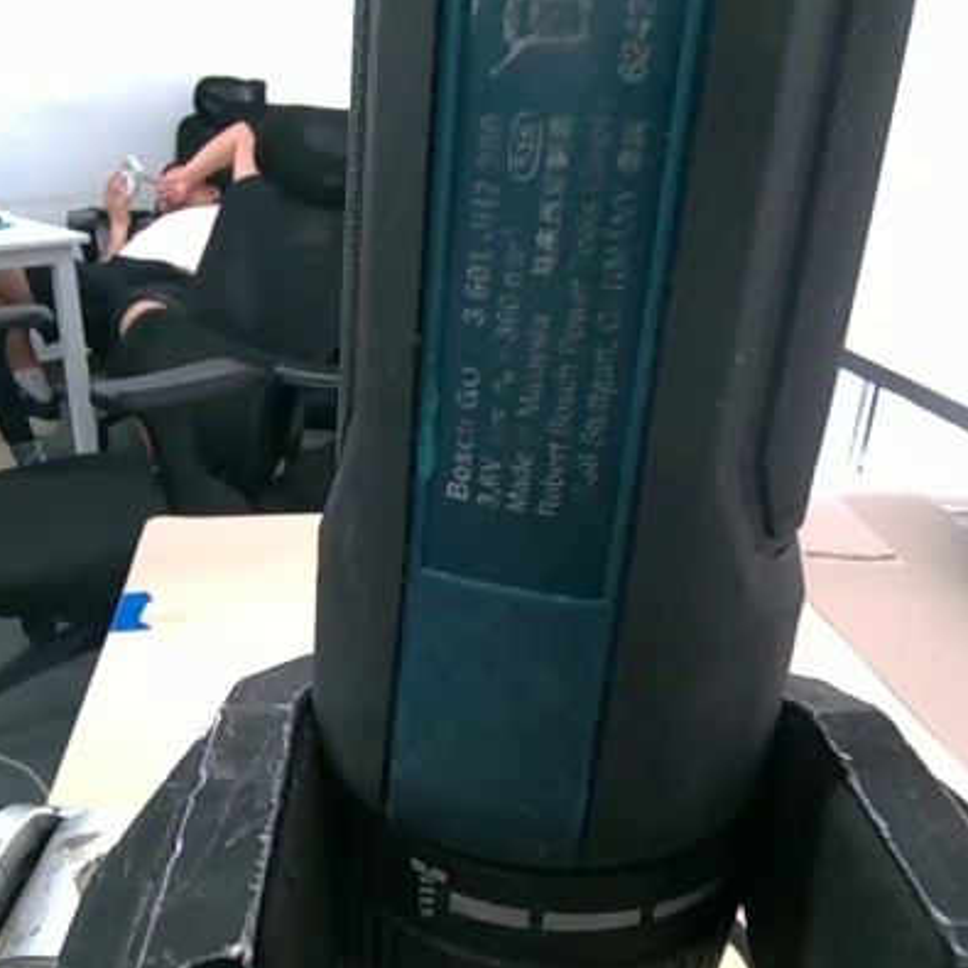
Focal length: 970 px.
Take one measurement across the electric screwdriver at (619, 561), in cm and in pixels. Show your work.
True span ≈ 3.4 cm
Endpoints: (321, 540), (800, 574)
Span in pixels = √((800 − 321)² + (574 − 540)²) = 480 px
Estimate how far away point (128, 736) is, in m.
0.434
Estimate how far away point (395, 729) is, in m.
0.069
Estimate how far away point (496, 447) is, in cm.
6.1
